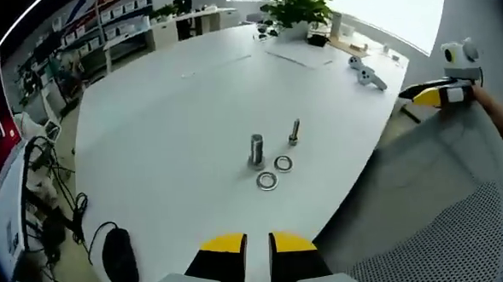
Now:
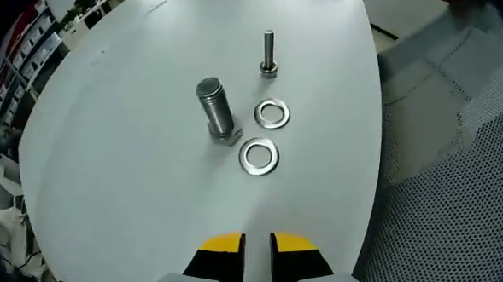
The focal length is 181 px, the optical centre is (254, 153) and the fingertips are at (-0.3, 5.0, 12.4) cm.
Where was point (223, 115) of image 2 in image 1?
[258, 154]
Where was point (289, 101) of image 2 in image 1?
[296, 161]
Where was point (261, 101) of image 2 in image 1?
[281, 156]
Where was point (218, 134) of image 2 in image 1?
[252, 162]
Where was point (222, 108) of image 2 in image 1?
[259, 151]
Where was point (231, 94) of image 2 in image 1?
[266, 146]
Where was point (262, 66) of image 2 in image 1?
[290, 137]
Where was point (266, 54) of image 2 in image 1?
[293, 131]
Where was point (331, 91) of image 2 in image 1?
[325, 164]
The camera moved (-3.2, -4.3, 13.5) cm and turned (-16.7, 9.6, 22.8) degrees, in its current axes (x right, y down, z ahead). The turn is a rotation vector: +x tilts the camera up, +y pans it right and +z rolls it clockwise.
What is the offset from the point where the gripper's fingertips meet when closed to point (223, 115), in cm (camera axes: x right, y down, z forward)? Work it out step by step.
In image 1: (258, 154)
Lens distortion: too large to triangulate
Estimated depth ≈ 13.7 cm
Right of the camera = (x − centre x) × depth / focal length = (223 − 254) × 13.7 / 181 = -2.3 cm
Down from the camera = (y − centre y) × depth / focal length = (115 − 153) × 13.7 / 181 = -2.9 cm
From the fingertips = (right, down, depth) − fingertips = (-2.3, -2.9, 13.7) − (-0.3, 5.0, 12.4) = (-2.0, -7.9, 1.3) cm
Between the fingers? no
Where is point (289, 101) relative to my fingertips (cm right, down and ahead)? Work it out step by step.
In image 1: (296, 161)
Lens distortion: small
Without the rotation = (296, 161) rotated by (16.7, -9.6, -22.8) degrees = (256, 98)
Disparity in x = 256 − 289 = -33 px
Pixels from centre = 256 − 254 = 2 px
Depth = (focal length × move right − pixels from centre × move ahead) / disparity = (181 × (-3.2) − 2 × 13.5) / (-33) = (-579.2 − 27) / (-33) = -606.2 / (-33) = 18.4 cm
Right of the camera ≈ 3.6 cm
Down from the camera ≈ -5.5 cm
From the fingertips = (right, down, depth) − fingertips = (3.6, -5.5, 18.4) − (-0.3, 5.0, 12.4) = (3.9, -10.5, 6.0) cm
Between the fingers? no
